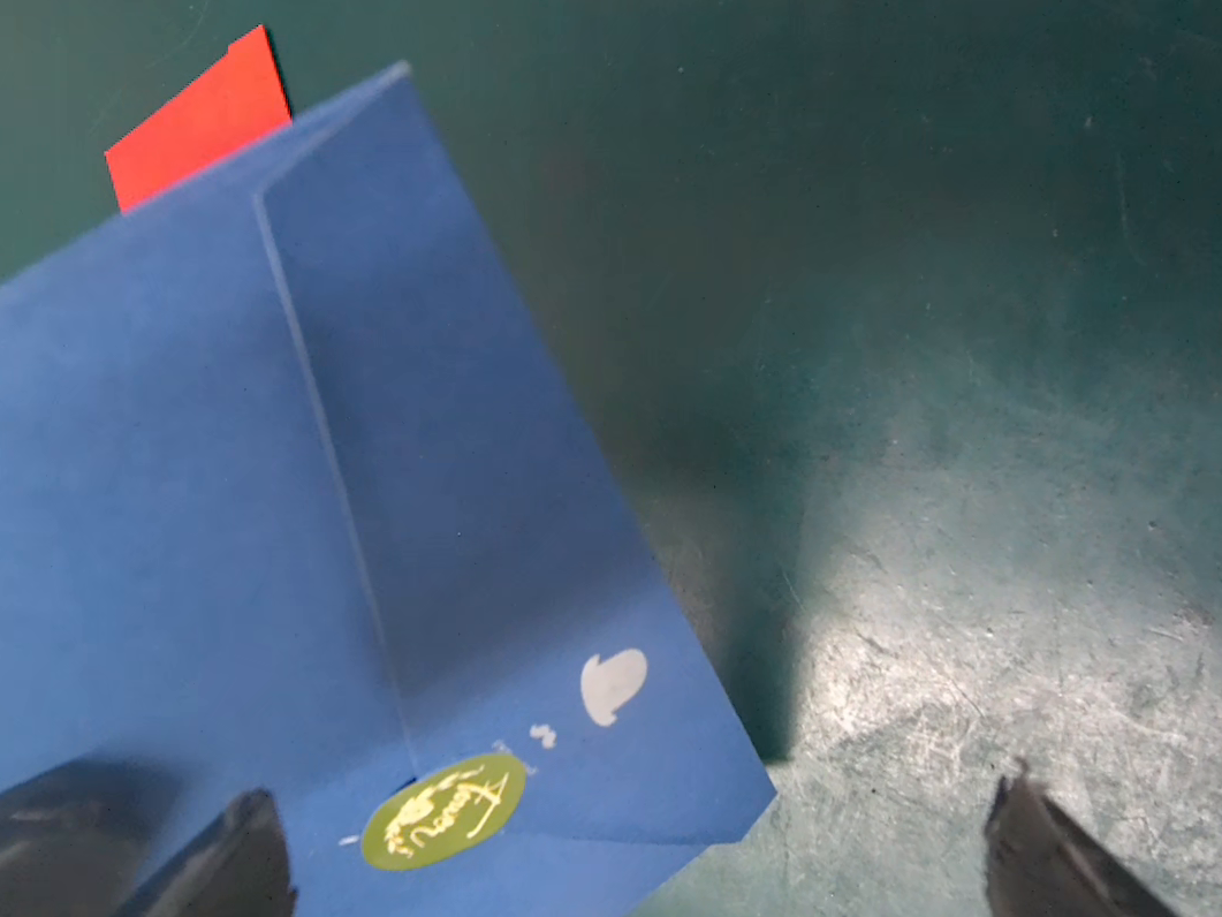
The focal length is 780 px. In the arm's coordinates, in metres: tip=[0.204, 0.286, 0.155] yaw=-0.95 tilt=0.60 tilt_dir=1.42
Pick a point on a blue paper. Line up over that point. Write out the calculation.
Blue paper: at (37, 558)
Where the gripper would land: (846, 562)
Gap right in the picture ≈ -0.050 m
Gap up in the picture ≈ 0.035 m
Picture right, in the arm's axes = (cos(yaw), sin(yaw)) = (cos(-0.95), sin(-0.95)) = (0.582, -0.813)
Picture up, in the arm's axes = (-sin(yaw), cos(yaw)) = (0.813, 0.582)
Move = gap right * picture right + gap up * picture up = -0.050 * (0.582, -0.813) + 0.035 * (0.813, 0.582) = (-0.001, 0.061) m
Goal = tip + move = (0.204, 0.286) + (-0.001, 0.061) = (0.203, 0.347) m
Distance to move = sqrt((-0.001)^2 + 0.061^2) = 0.061 m
Already lined up (within 0.02 m)? 0.061 >= 0.02, so no
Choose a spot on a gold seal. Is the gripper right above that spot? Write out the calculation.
Gold seal: at (446, 815)
Where the gripper would land: (846, 562)
Gap right in the picture ≈ -0.048 m
Gap up in the picture ≈ -0.023 m
Picture right, in the arm's axes = (cos(yaw), sin(yaw)) = (cos(-0.95), sin(-0.95)) = (0.582, -0.813)
Picture up, in the arm's axes = (-sin(yaw), cos(yaw)) = (0.813, 0.582)
Move = gap right * picture right + gap up * picture up = -0.048 * (0.582, -0.813) + (-0.023) * (0.813, 0.582) = (-0.047, 0.026) m
Goal = tip + move = (0.204, 0.286) + (-0.047, 0.026) = (0.157, 0.312) m
Distance to move = sqrt((-0.047)^2 + 0.026^2) = 0.054 m
Lined up (within 0.02 m)? 0.054 >= 0.02, so no
